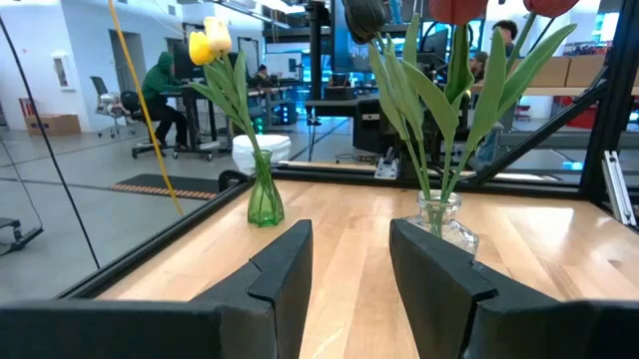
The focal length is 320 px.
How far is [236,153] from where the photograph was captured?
2.56 metres

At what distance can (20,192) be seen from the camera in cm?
320.0

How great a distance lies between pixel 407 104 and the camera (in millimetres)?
307

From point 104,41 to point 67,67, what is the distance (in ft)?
2.50

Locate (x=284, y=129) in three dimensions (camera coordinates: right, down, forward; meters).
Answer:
(-0.642, -0.905, 5.453)

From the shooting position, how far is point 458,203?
333mm

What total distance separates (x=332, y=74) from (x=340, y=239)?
3.399 feet

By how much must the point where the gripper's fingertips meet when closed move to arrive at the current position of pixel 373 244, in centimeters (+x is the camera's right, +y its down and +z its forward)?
(6.9, 7.6, 38.9)

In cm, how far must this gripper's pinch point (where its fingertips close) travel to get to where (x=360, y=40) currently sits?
25.9

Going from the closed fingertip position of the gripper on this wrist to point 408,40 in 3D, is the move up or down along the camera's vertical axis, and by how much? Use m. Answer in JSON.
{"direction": "up", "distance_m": 0.149}

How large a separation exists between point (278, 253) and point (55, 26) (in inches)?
285.43

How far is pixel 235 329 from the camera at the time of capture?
4.0cm

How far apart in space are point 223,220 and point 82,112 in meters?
6.73

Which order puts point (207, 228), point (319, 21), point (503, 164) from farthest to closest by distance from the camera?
point (319, 21) > point (503, 164) > point (207, 228)

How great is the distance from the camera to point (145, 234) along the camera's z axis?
241.1 cm

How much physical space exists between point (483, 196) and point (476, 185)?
0.04 m

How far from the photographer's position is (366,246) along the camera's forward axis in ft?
1.61

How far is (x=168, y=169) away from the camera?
13.349ft

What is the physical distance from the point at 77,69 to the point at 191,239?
666.3 centimetres

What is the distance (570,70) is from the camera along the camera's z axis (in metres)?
2.05

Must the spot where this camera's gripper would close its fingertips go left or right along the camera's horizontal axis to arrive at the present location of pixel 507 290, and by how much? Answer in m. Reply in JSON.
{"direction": "right", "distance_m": 0.025}

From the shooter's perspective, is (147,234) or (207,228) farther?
(147,234)

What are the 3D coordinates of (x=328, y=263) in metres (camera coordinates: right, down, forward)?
(0.009, 0.112, 0.450)

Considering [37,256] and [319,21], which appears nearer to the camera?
[319,21]

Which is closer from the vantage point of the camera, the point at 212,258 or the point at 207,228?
the point at 212,258

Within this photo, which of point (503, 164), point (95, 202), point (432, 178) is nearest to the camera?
point (503, 164)

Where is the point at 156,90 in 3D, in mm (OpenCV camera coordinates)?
(-2085, -1166, 4039)
